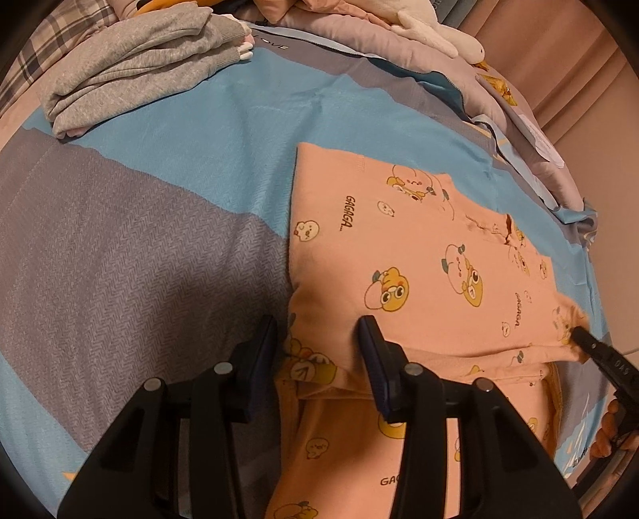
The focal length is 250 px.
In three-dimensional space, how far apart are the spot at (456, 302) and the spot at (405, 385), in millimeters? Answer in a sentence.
I'd say 95 millimeters.
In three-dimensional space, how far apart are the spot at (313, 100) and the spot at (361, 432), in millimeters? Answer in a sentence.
I'd say 250 millimeters.
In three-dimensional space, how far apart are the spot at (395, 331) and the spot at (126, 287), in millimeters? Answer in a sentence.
I'd say 139 millimeters.
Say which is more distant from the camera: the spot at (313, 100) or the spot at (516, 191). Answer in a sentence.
The spot at (516, 191) sits farther back.
